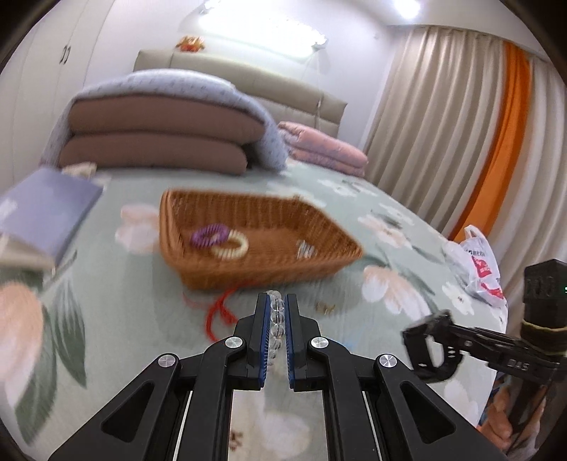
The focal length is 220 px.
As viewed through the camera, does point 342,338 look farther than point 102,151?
No

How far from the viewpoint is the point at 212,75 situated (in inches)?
48.14

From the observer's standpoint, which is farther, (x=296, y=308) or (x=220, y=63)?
(x=220, y=63)

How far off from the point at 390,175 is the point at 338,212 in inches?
63.22

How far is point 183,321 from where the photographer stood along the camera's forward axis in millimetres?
207

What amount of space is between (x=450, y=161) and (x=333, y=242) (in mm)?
1725

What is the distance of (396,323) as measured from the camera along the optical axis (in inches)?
11.77

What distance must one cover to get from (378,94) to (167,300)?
275.8cm

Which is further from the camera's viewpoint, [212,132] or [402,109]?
[402,109]

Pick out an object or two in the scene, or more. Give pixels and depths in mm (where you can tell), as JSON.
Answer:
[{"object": "floral bedspread", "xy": [106, 319], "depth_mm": 166}, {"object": "wicker basket", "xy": [255, 273], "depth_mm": 227}, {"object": "purple coil hair tie", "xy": [207, 236]}, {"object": "red cord", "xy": [217, 305]}, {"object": "clear bead bracelet", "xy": [275, 319]}, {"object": "blue-grey book", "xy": [43, 216]}]

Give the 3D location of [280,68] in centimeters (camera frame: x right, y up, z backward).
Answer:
(1.2, 155.7, -149.7)

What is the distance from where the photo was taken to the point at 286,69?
1.52m

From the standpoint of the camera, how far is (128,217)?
319 mm

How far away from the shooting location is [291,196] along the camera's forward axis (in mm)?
653

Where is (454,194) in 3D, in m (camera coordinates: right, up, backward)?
(1.393, 0.384, -1.303)

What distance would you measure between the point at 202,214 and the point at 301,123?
5.701 feet

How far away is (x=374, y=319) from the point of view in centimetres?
29.6

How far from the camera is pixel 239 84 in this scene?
134.2cm
